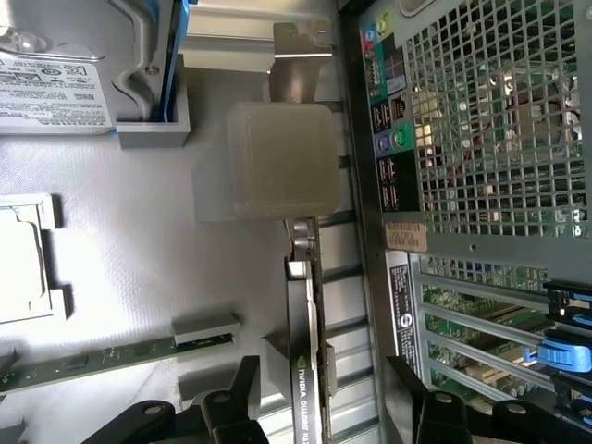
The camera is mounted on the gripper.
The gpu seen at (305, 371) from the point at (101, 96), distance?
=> Around 153 mm
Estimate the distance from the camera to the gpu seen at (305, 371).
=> Around 186 mm
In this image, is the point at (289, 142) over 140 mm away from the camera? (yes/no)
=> No
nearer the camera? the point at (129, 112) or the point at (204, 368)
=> The point at (129, 112)
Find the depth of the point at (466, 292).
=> Around 213 mm
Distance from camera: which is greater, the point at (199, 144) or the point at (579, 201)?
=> The point at (199, 144)
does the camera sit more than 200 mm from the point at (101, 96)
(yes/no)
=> No
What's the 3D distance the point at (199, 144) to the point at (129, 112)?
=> Around 63 mm
